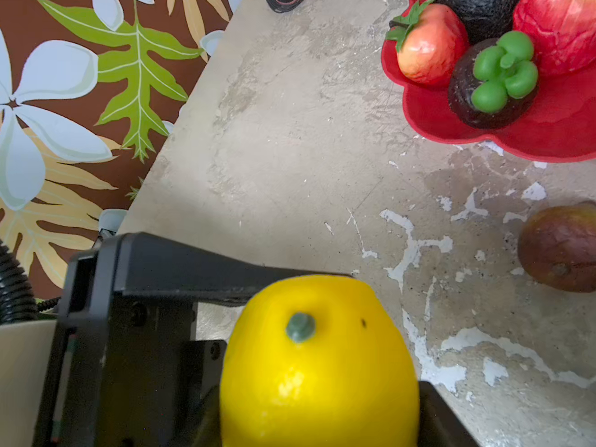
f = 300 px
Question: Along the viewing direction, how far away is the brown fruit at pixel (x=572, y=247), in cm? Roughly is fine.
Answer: From where the picture was taken, the brown fruit at pixel (x=572, y=247) is about 17 centimeters away.

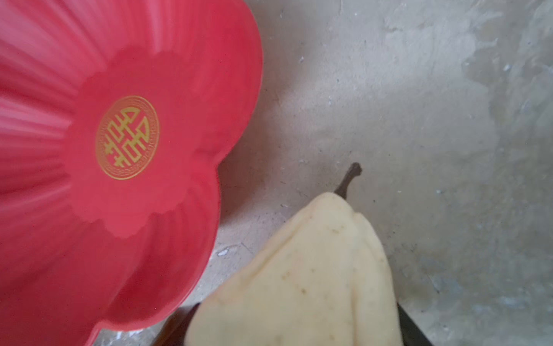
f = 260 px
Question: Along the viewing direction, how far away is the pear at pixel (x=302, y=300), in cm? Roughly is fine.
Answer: From where the picture was taken, the pear at pixel (x=302, y=300) is about 7 centimeters away.

